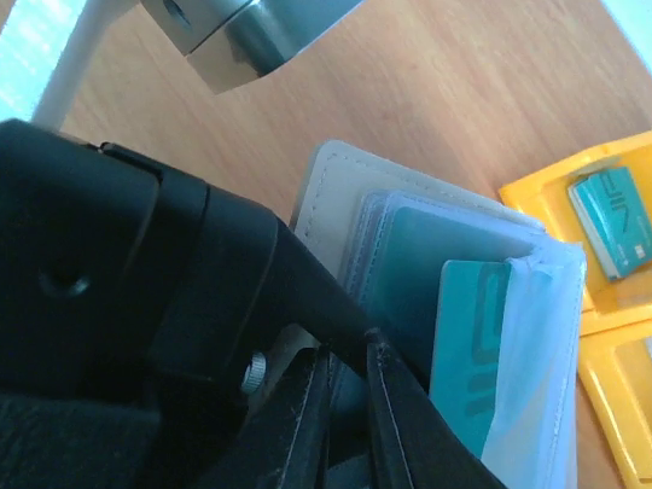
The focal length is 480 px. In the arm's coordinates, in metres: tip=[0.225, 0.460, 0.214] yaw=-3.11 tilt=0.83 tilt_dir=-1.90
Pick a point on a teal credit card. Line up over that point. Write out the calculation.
Teal credit card: at (473, 286)
Spot straight below the gripper: (346, 372)
Gap right in the picture ≈ 0.031 m
Gap up in the picture ≈ 0.018 m
Picture right, in the arm's axes = (cos(yaw), sin(yaw)) = (cos(-3.11), sin(-3.11)) = (-1.000, -0.032)
Picture up, in the arm's axes = (-sin(yaw), cos(yaw)) = (0.032, -1.000)
Move = gap right × picture right + gap up × picture up = 0.031 × (-1.000, -0.032) + 0.018 × (0.032, -1.000) = (-0.030, -0.019) m
Goal = tip + move = (0.225, 0.460) + (-0.030, -0.019) = (0.195, 0.441) m
Length of the move = √((-0.030)² + (-0.019)²) = 0.036 m
Already lined up (within 0.02 m)? 0.036 ≥ 0.02, so no
